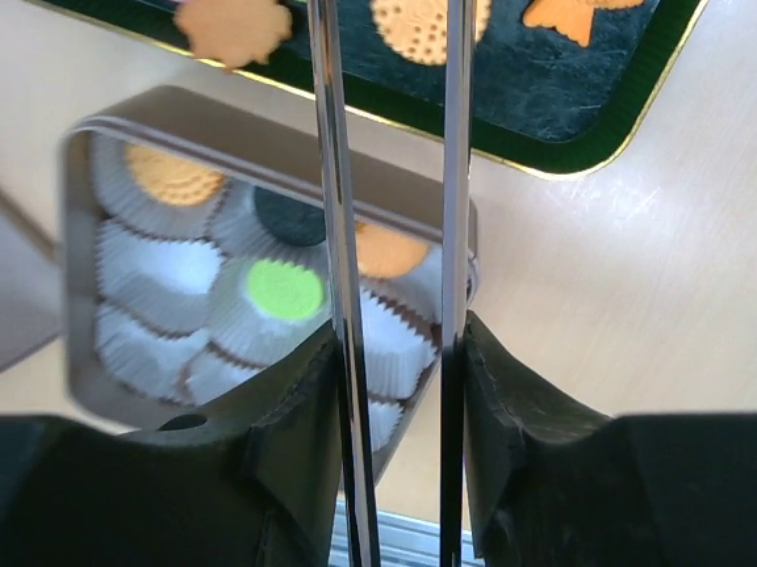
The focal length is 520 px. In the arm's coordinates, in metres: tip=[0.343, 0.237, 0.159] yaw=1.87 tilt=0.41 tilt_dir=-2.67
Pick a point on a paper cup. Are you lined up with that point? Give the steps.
Paper cup: pixel (145, 360)
Going straight down, the gripper lands at: (425, 211)
Gap right in the picture ≈ -0.179 m
Gap up in the picture ≈ -0.118 m
Picture right, in the arm's axes = (cos(yaw), sin(yaw)) = (cos(1.87), sin(1.87)) = (-0.295, 0.956)
Picture up, in the arm's axes = (-sin(yaw), cos(yaw)) = (-0.956, -0.295)
Move = gap right × picture right + gap up × picture up = -0.179 × (-0.295, 0.956) + (-0.118) × (-0.956, -0.295) = (0.166, -0.136) m
New position = tip + move = (0.343, 0.237) + (0.166, -0.136) = (0.509, 0.101) m
Distance to move = √(0.166² + (-0.136)²) = 0.215 m
Lined up (within 0.02 m)? 0.215 ≥ 0.02, so no
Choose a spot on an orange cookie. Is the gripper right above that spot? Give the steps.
Orange cookie: pixel (234, 22)
Going straight down, the gripper lands at: (425, 211)
Gap right in the picture ≈ -0.079 m
Gap up in the picture ≈ 0.075 m
Picture right, in the arm's axes = (cos(yaw), sin(yaw)) = (cos(1.87), sin(1.87)) = (-0.295, 0.956)
Picture up, in the arm's axes = (-sin(yaw), cos(yaw)) = (-0.956, -0.295)
Move = gap right × picture right + gap up × picture up = -0.079 × (-0.295, 0.956) + 0.075 × (-0.956, -0.295) = (-0.048, -0.098) m
New position = tip + move = (0.343, 0.237) + (-0.048, -0.098) = (0.295, 0.139) m
Distance to move = √((-0.048)² + (-0.098)²) = 0.109 m
Lined up (within 0.02 m)? 0.109 ≥ 0.02, so no
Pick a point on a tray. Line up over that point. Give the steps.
Tray: pixel (559, 106)
Going straight down, the gripper lands at: (425, 211)
Gap right in the picture ≈ 0.059 m
Gap up in the picture ≈ 0.037 m
Picture right, in the arm's axes = (cos(yaw), sin(yaw)) = (cos(1.87), sin(1.87)) = (-0.295, 0.956)
Picture up, in the arm's axes = (-sin(yaw), cos(yaw)) = (-0.956, -0.295)
Move = gap right × picture right + gap up × picture up = 0.059 × (-0.295, 0.956) + 0.037 × (-0.956, -0.295) = (-0.053, 0.045) m
New position = tip + move = (0.343, 0.237) + (-0.053, 0.045) = (0.290, 0.282) m
Distance to move = √((-0.053)² + 0.045²) = 0.070 m
Already lined up (within 0.02 m)? 0.070 ≥ 0.02, so no
